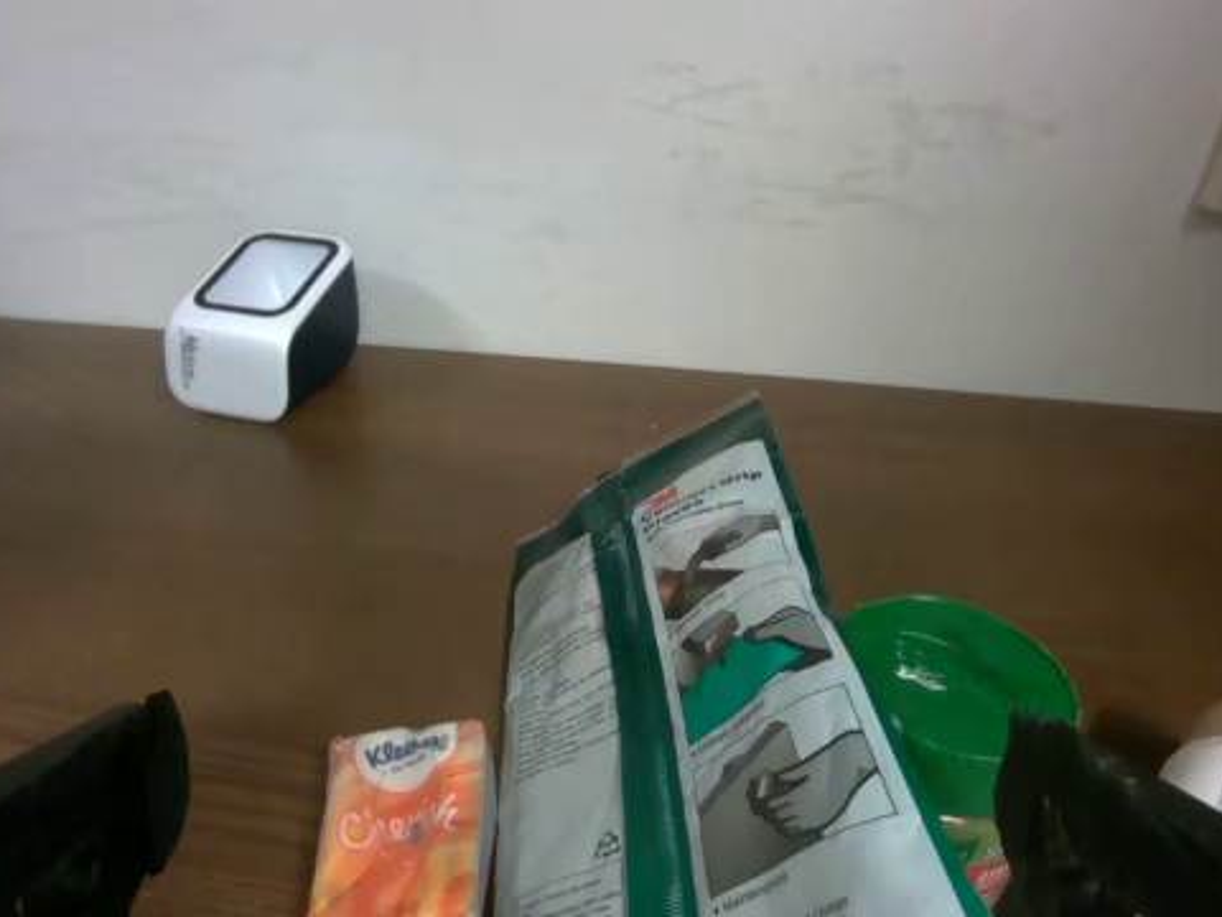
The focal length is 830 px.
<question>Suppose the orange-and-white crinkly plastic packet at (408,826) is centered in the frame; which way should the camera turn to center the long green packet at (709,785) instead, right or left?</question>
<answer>right</answer>
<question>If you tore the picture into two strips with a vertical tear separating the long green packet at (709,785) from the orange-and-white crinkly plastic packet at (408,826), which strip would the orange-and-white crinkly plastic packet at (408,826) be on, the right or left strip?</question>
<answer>left</answer>
